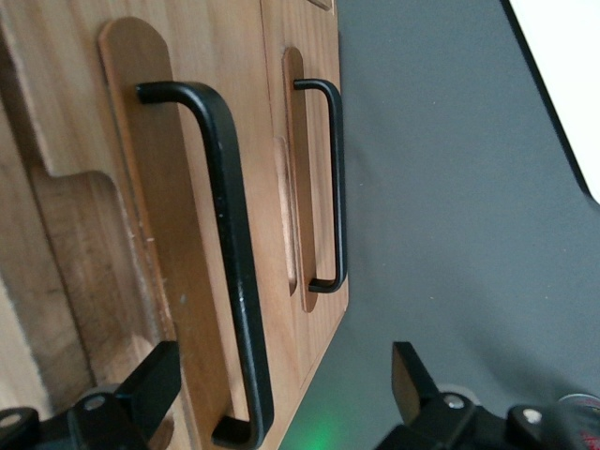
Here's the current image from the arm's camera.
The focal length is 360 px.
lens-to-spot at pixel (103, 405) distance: 10.0 cm
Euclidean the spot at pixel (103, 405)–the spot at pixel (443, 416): 9.1 cm
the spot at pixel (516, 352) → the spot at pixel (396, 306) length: 14.1 cm
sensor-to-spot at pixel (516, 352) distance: 40.8 cm
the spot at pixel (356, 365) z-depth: 50.2 cm
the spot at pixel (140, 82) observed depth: 12.9 cm
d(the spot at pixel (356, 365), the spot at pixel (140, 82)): 46.6 cm
